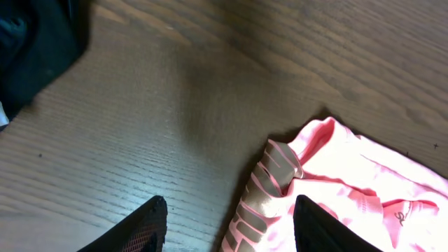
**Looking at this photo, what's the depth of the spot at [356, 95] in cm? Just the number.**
23.7

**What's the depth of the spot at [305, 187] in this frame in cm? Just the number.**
19.7

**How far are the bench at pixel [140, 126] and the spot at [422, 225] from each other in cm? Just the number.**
29.3

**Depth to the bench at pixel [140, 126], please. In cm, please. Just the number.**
20.3

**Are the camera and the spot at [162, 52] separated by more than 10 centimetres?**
yes

